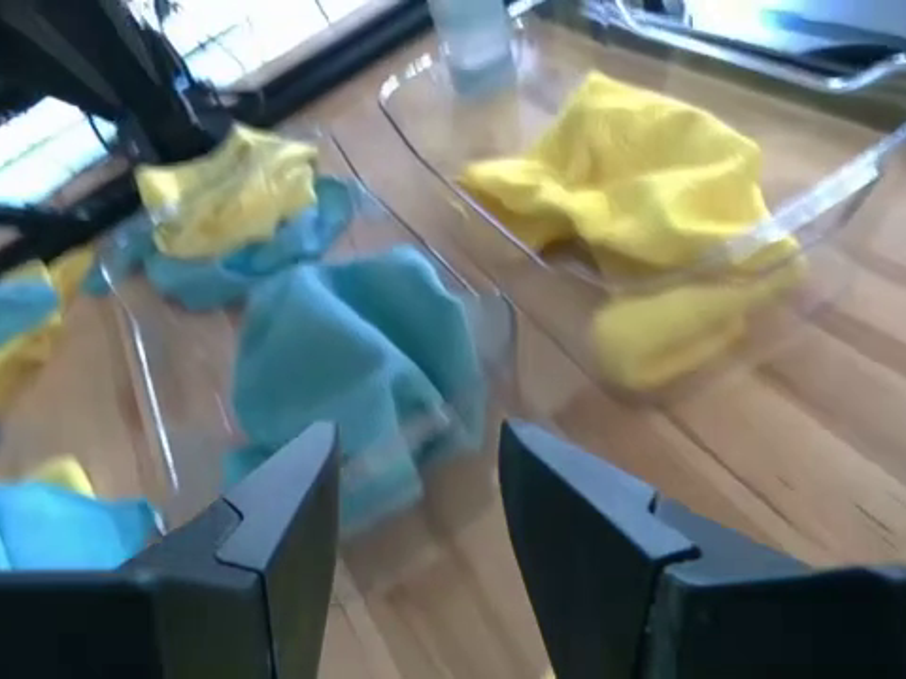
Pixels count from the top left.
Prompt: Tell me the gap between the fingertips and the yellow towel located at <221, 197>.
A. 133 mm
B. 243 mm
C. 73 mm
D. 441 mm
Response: D

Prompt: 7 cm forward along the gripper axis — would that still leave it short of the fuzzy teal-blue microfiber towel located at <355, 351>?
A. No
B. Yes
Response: B

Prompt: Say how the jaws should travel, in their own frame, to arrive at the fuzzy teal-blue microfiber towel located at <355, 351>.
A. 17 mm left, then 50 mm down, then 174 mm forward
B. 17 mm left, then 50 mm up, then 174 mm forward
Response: A

